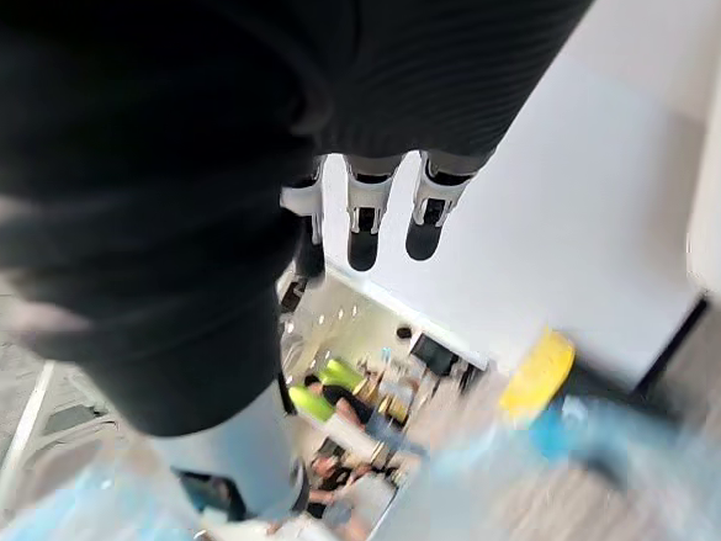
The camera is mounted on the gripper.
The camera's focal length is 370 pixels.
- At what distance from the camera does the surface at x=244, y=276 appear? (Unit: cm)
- 6.3 cm
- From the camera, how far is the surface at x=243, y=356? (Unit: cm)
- 8.1 cm
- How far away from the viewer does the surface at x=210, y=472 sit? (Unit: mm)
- 104 mm
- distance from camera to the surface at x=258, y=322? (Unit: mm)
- 77 mm
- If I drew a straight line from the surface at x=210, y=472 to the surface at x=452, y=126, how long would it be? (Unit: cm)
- 11.0 cm
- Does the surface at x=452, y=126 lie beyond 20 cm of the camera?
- no
